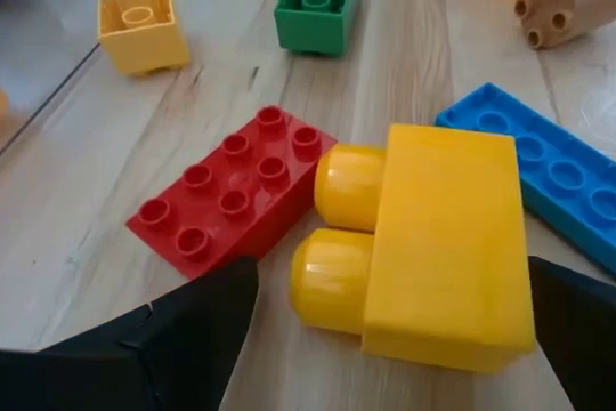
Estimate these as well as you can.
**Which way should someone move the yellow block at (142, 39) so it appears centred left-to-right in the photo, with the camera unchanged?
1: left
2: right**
2: right

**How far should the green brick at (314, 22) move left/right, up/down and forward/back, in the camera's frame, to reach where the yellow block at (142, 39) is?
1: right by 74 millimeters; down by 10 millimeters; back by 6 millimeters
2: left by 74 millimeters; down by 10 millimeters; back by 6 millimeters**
2: left by 74 millimeters; down by 10 millimeters; back by 6 millimeters

